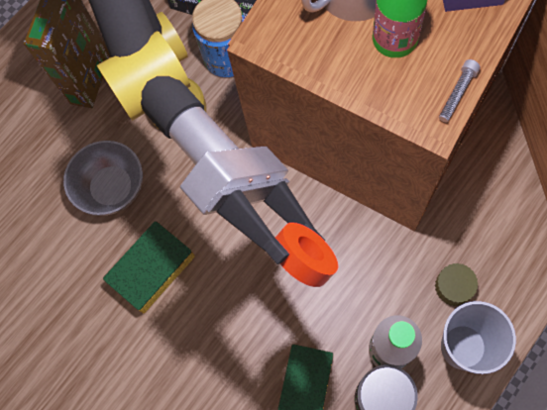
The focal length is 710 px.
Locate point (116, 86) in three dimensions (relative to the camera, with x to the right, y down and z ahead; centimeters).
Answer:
(-16.0, -12.1, 73.3)

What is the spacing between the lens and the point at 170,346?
1.014m

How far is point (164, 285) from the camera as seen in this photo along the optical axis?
40.09 inches

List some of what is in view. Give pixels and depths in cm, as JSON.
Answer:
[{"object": "sponge", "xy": [149, 266], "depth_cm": 101.6}, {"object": "cup", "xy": [478, 338], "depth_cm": 98.2}, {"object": "box", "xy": [67, 44], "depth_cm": 100.9}]

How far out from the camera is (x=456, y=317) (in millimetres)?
926

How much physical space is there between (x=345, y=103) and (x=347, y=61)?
52mm

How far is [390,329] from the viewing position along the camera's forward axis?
0.833 meters

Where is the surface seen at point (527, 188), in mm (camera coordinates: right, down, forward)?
(380, -24, 1047)

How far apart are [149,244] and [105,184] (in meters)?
0.133

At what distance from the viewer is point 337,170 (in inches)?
38.70

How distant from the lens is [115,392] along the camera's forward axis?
100.0 cm

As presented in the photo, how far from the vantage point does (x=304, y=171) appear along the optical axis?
1.066 meters

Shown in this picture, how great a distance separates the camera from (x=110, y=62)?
743mm
